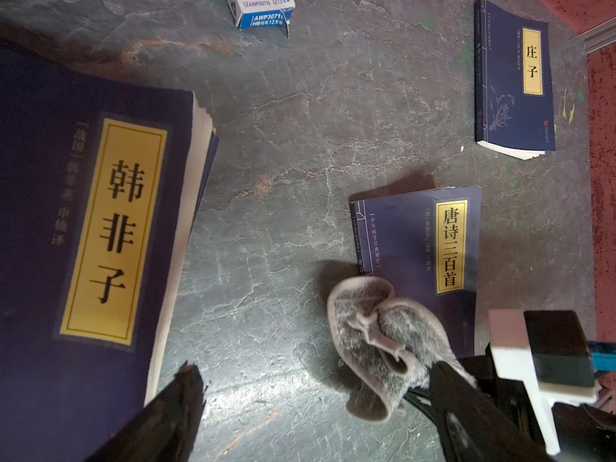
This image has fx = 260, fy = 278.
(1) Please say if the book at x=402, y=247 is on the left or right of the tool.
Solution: right
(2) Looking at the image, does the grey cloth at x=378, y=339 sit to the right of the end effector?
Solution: yes
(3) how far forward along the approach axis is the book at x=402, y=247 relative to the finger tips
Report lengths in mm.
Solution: approx. 165 mm
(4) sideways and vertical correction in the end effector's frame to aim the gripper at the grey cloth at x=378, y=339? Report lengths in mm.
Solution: right 48 mm and down 74 mm
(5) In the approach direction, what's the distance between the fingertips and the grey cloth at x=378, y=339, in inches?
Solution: approx. 3.2 in
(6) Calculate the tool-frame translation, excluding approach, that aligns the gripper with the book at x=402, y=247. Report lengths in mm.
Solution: right 87 mm and down 46 mm
